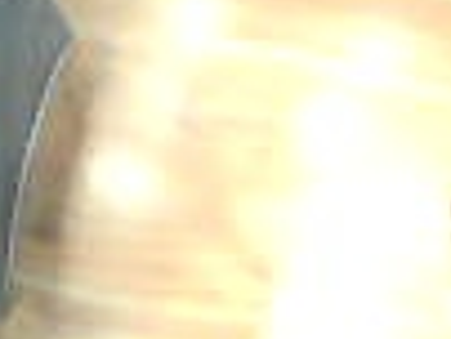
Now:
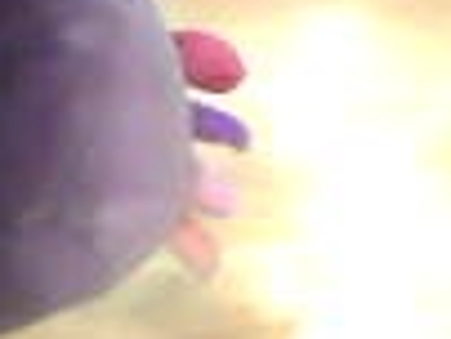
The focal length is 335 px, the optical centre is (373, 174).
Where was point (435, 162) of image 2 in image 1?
out of view
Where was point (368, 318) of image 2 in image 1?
out of view
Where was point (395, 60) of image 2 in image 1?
out of view
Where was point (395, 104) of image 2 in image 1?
out of view
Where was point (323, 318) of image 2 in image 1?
out of view
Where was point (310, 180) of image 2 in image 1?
out of view
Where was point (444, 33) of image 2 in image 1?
out of view
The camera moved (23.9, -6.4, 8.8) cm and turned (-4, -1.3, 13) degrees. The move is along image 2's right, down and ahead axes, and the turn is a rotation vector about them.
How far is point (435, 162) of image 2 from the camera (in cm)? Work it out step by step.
Same point in image 1: out of view, so can't triangulate
Depth by eye ≈ 34.8 cm
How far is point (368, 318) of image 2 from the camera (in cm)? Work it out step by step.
Same point in image 1: out of view, so can't triangulate
Depth by eye ≈ 29.8 cm
